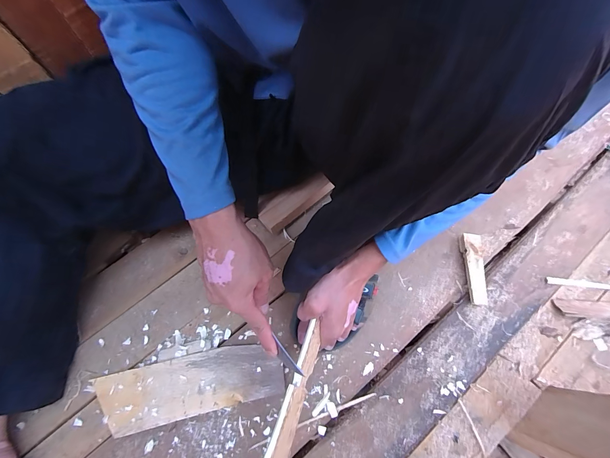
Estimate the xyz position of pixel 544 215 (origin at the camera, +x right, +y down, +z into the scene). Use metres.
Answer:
(0.444, -0.024, 0.554)

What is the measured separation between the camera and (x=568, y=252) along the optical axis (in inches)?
20.51

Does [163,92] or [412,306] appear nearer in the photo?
[163,92]

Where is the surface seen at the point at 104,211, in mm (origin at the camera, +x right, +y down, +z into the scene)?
(-277, -25, 414)

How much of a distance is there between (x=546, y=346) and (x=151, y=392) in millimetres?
618

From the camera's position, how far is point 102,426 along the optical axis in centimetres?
45.6

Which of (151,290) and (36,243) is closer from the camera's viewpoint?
(36,243)

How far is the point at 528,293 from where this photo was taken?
0.50m

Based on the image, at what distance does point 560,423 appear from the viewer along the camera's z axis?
0.38m

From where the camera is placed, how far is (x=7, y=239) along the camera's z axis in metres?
0.36

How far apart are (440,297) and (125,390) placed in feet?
1.71

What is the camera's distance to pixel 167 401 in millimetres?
444

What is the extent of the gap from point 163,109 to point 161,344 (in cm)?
38.4

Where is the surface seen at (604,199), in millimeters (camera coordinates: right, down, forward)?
(563, -56, 562)

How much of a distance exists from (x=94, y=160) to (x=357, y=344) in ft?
1.50

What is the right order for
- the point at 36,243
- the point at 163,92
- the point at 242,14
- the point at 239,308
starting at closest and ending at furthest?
the point at 242,14, the point at 163,92, the point at 239,308, the point at 36,243

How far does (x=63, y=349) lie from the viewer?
465 mm

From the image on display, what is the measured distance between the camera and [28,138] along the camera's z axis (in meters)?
0.34

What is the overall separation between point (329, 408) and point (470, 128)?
0.45 meters

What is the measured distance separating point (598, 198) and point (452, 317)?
14.72 inches

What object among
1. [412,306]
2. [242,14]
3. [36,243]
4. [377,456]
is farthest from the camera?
[412,306]

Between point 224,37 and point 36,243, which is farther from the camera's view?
point 36,243

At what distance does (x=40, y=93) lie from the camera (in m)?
0.36
